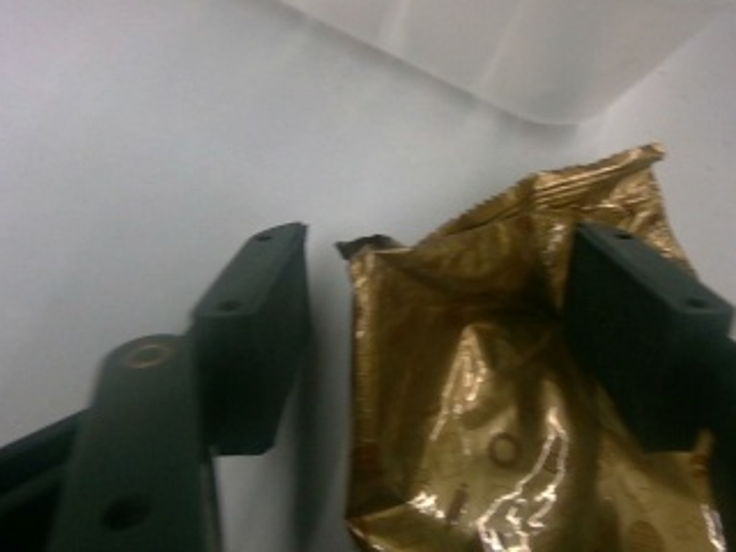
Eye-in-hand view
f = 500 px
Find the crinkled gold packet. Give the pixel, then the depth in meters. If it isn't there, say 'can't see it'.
493,424, 0.084 m
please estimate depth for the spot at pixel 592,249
0.083 m
